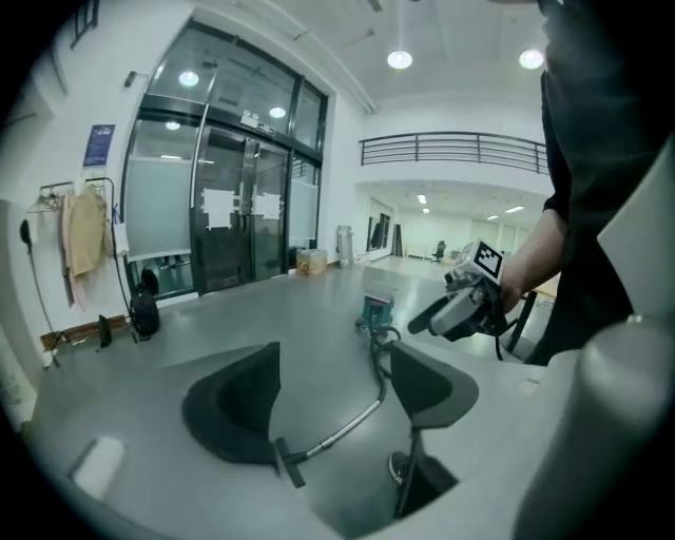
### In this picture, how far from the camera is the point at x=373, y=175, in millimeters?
3754 mm.

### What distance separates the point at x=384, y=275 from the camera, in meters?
3.616 m.

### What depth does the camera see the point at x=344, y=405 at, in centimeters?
77.6 cm.

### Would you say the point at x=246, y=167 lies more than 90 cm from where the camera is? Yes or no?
Yes.

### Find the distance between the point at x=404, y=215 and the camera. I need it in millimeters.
7192 mm.

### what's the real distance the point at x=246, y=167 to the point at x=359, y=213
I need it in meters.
3.255 m.

